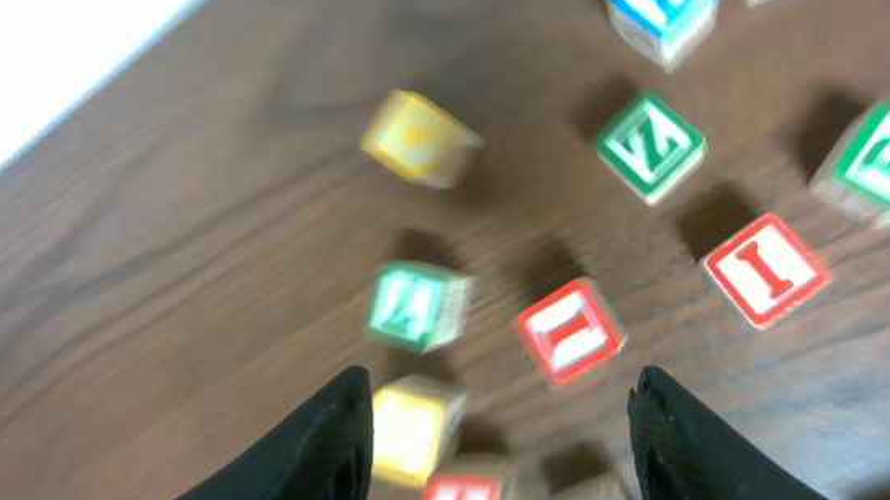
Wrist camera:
Input: right or left: where does the yellow cube at (418, 141) have to go to get to the red-bordered cube at (570, 332)?
Output: right
Input: For a robot that picked up the yellow cube at (418, 141), which way would it carry it to reach the block at (763, 267), left or right in the frame?
Output: right
Input: Would the gripper's fingertips be past the block at (763, 267) after a 0.046 m push forward?
Output: No
Input: with the yellow cube at (418, 141) as reference, is the block at (763, 267) up or down in the image
Output: down
